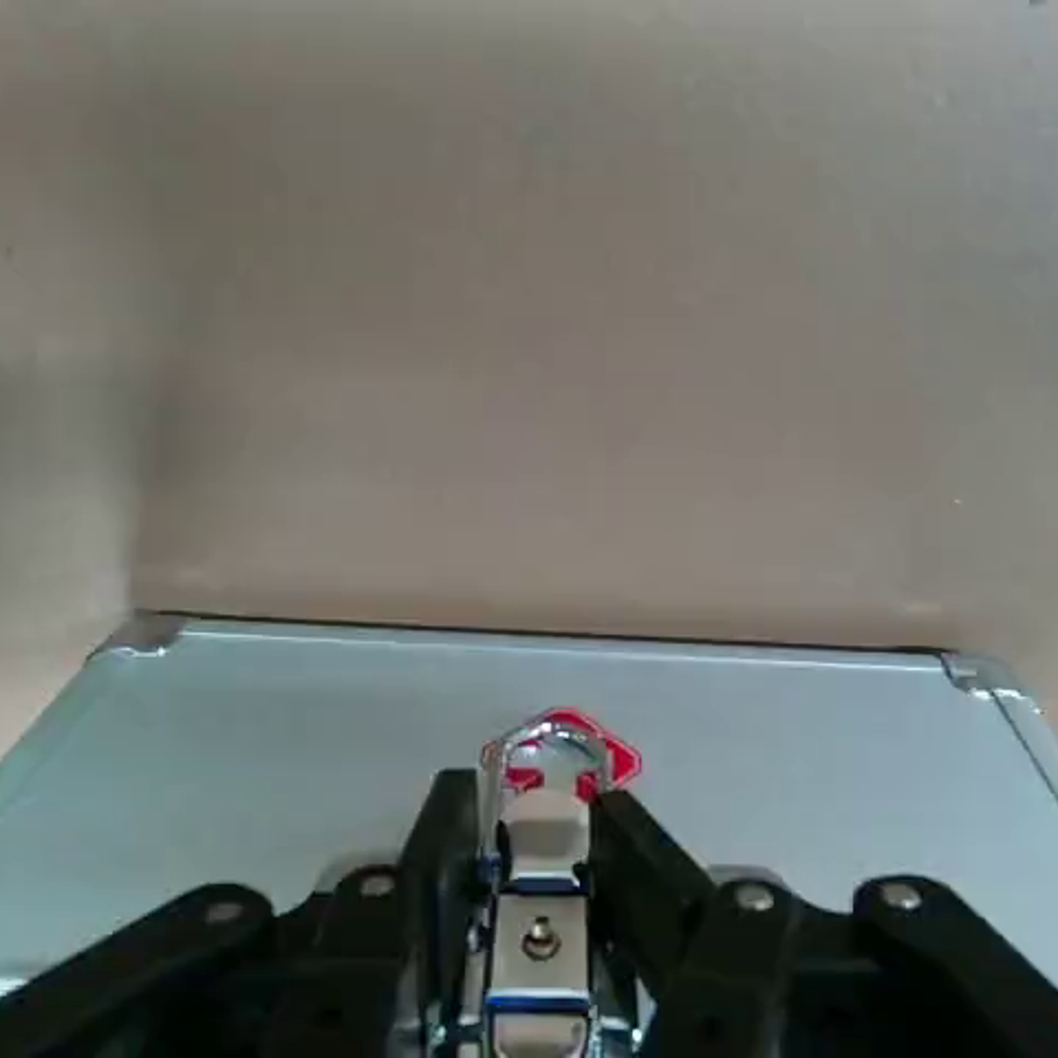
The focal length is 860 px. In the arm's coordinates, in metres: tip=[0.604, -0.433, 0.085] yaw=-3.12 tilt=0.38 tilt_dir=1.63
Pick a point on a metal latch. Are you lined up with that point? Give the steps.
Metal latch: at (541, 937)
Where the gripper would land: (547, 818)
Gap right in the image ≈ 0.000 m
Gap up in the image ≈ -0.003 m
Image right, in the arm's axes = (cos(yaw), sin(yaw)) = (cos(-3.12), sin(-3.12)) = (-1.000, -0.022)
Image up, in the arm's axes = (-sin(yaw), cos(yaw)) = (0.022, -1.000)
Move = gap right × image right + gap up × image up = 0.000 × (-1.000, -0.022) + (-0.003) × (0.022, -1.000) = (0.000, 0.003) m
New position = tip + move = (0.604, -0.433) + (0.000, 0.003) = (0.604, -0.430) m
Distance to move = √(0.000² + 0.003²) = 0.003 m
Lined up (within 0.02 m)? 0.003 < 0.02, so yes
